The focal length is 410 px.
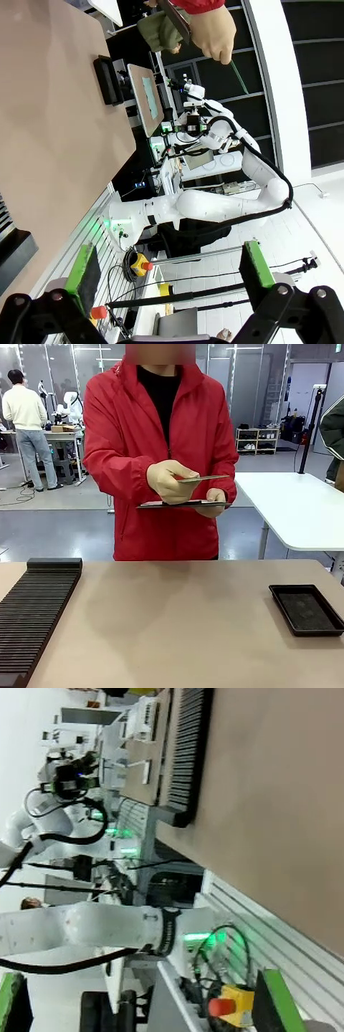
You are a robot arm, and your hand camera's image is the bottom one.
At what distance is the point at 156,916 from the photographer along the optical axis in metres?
1.020

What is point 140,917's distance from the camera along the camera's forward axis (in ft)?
3.291

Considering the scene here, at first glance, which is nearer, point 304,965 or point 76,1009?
point 304,965

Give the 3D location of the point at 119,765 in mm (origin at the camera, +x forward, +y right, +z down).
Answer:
(3124, -410, -750)

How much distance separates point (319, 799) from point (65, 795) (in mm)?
755

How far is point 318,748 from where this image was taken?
0.464 metres

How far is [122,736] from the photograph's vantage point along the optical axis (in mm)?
3203

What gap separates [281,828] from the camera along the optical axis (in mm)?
541

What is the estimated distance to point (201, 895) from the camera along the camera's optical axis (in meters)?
1.166

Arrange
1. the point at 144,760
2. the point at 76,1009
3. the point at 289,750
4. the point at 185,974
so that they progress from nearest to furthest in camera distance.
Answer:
the point at 289,750 < the point at 185,974 < the point at 144,760 < the point at 76,1009

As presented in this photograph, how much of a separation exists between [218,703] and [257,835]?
35.0 cm

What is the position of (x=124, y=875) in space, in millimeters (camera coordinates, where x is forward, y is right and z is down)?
(2222, -260, 87)

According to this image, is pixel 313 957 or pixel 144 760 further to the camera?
pixel 144 760

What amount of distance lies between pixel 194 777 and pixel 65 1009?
3.537 meters

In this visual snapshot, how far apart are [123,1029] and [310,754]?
286.2cm

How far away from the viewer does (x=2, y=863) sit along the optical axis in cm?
104.6

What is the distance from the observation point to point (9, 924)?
0.906m

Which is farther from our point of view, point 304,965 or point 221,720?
point 221,720

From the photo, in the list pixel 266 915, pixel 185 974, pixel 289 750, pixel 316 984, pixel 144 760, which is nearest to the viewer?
pixel 289 750

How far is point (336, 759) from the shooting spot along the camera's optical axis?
43.0cm

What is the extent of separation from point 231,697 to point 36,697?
171.18 inches

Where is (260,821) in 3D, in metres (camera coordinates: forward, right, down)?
(0.597, 0.134, -0.057)

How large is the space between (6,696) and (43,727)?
1.999 feet
